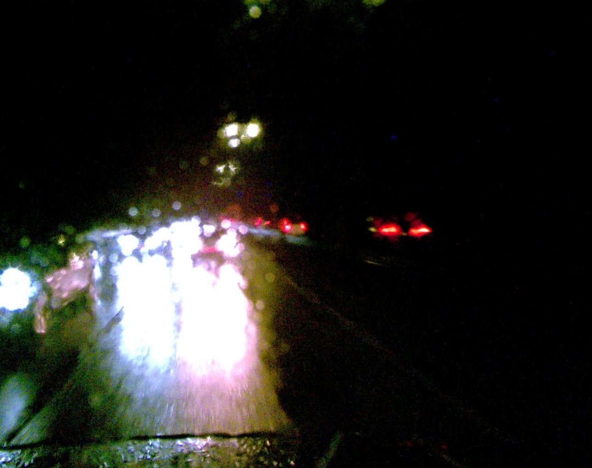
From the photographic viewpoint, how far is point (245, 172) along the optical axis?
135ft

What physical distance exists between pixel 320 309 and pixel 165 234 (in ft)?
48.9

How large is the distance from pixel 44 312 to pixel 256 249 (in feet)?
52.1

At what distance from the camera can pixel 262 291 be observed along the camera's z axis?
9516mm

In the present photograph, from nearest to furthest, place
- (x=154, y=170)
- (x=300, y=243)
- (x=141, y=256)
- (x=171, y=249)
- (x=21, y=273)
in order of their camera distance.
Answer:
(x=21, y=273) → (x=300, y=243) → (x=141, y=256) → (x=171, y=249) → (x=154, y=170)

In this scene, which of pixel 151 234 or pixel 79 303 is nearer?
pixel 79 303

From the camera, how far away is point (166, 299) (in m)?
8.46

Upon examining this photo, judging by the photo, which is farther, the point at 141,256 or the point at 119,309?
the point at 141,256

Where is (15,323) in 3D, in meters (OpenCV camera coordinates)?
(-3.39, 1.11, 4.58)

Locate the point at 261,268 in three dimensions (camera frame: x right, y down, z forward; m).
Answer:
(-1.09, 1.12, 13.70)

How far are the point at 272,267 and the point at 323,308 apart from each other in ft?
19.5

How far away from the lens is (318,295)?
907cm

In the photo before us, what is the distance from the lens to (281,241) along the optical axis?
64.5ft

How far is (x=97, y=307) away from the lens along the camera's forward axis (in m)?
7.80

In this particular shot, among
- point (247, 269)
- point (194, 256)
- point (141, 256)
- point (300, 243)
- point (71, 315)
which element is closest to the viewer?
point (71, 315)

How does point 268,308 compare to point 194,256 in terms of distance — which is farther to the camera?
point 194,256

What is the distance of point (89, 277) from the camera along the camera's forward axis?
8.04m

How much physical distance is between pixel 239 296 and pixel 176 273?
445 cm

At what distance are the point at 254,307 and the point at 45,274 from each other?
3707 millimetres

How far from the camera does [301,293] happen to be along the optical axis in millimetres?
9387

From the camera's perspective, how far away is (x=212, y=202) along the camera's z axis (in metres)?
15.8

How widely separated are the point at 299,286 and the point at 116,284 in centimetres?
490

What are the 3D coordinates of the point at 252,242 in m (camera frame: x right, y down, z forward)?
(-2.69, 0.52, 26.38)
